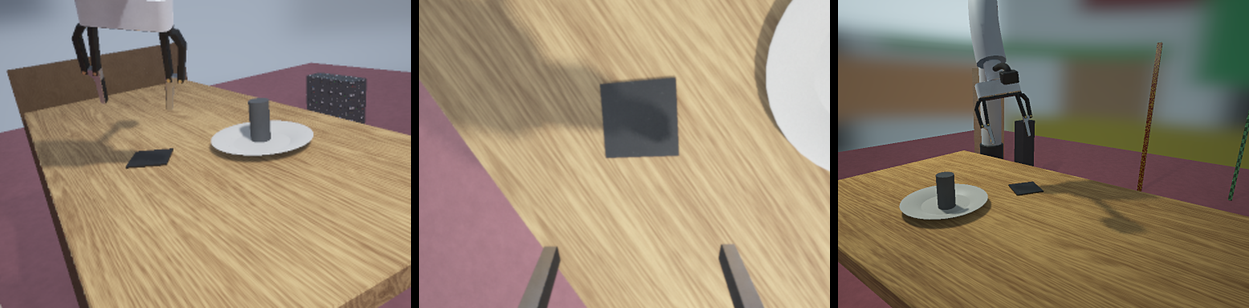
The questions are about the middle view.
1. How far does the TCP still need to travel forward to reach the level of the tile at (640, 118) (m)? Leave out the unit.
0.123
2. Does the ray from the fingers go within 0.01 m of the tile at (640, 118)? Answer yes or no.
no
